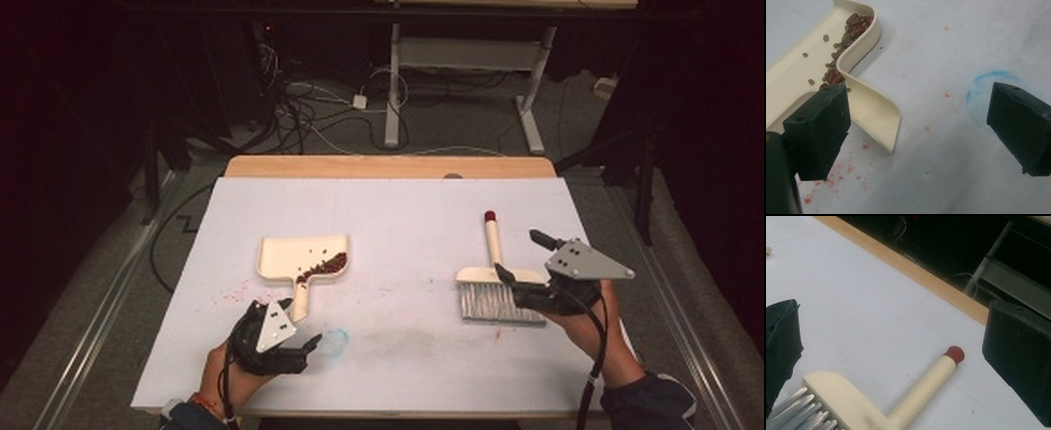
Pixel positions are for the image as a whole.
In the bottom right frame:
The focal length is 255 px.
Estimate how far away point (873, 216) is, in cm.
152.5
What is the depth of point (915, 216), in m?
1.988
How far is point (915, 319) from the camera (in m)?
0.362
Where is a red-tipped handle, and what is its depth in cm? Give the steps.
Position in the image: (927, 383)
Endpoints: (919, 379), (936, 393)
Apparent span = sqrt((936 - 919)^2 + (393 - 379)^2) = 22 px
True span ≈ 2.1 cm
Depth = focal length * true span / apparent span = 255 * 2.1 / 22 = 24.3 cm
